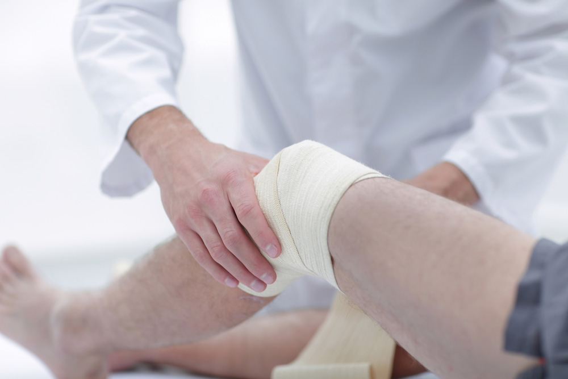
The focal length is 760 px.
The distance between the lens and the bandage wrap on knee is 805 millimetres.
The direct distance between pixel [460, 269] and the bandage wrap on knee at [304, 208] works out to 186 millimetres.
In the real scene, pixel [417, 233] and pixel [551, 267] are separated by 125 millimetres, point to point.
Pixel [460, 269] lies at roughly 692 millimetres from the camera.
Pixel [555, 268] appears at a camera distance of 657 millimetres.
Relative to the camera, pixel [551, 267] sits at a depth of 661 millimetres.
